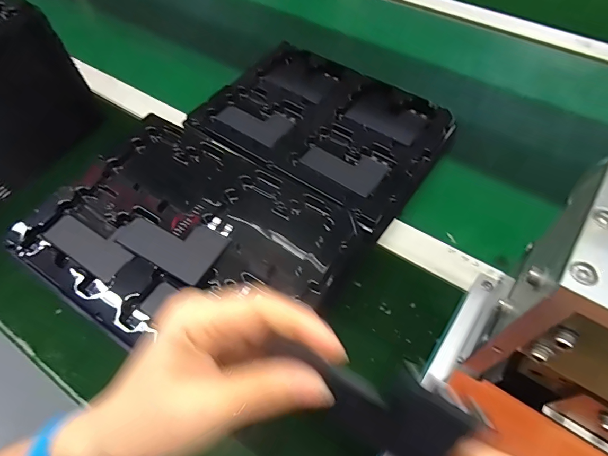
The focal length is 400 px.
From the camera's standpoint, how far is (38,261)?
391 millimetres

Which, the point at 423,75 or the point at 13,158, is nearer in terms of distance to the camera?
the point at 13,158

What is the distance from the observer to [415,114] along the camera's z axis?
50.9 centimetres

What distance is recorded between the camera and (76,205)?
1.356ft

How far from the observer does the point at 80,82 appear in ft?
1.707

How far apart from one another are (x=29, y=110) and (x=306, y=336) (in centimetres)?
49.5

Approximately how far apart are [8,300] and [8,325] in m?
0.031

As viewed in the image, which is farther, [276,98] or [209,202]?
[276,98]

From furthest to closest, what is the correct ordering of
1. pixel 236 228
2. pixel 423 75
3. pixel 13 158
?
pixel 423 75 → pixel 13 158 → pixel 236 228

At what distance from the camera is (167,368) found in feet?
0.603

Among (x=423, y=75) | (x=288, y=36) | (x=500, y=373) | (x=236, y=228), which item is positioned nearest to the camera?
(x=500, y=373)

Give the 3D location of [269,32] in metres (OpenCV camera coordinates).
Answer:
(-0.059, -0.330, 0.672)

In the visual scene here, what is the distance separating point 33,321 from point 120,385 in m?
0.297

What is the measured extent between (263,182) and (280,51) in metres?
0.268

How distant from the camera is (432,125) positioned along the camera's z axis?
0.495m

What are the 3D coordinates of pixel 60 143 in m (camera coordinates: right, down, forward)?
(-0.327, -0.114, 0.535)

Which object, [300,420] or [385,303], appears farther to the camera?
[385,303]

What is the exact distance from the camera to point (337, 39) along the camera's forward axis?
644mm

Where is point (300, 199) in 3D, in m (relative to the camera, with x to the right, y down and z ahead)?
(-0.003, -0.028, 0.398)

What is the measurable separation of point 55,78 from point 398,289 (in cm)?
48.3

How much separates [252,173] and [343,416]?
0.246 metres

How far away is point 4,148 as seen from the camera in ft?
1.578

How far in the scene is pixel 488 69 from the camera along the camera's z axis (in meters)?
0.603
